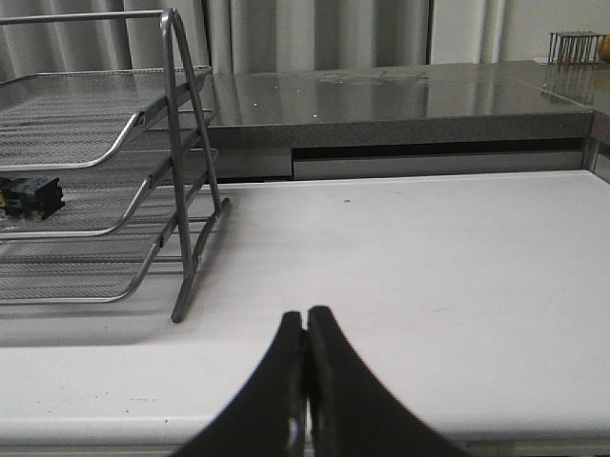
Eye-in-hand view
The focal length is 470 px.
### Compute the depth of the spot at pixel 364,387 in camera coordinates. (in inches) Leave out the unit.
3.0

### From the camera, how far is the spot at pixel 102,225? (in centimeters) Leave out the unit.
39.5

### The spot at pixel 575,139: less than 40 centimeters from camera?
No

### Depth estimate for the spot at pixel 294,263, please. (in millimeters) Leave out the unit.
527

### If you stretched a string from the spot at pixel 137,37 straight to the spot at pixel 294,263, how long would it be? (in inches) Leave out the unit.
40.3

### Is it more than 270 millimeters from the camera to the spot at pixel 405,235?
Yes

